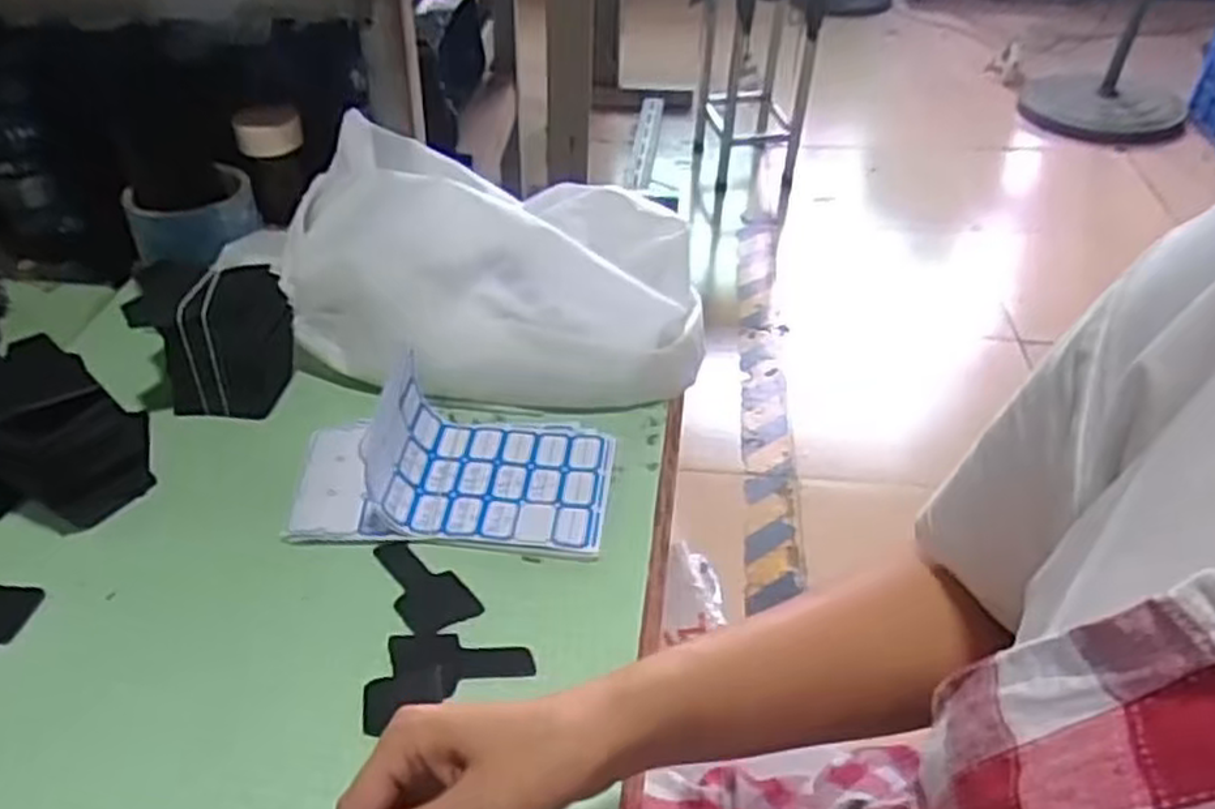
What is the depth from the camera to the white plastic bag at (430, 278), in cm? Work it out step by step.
Opposite edges: (226, 247), (692, 384)
Physical size across the line of sight ≈ 39.5 cm
Size in the image = √((692 - 226)² + (384 - 247)²) = 486 px
Focal length ≈ 920 px
Distance = focal length · physical size / size in the image = 920 · 39.5 / 486 = 74.8 cm
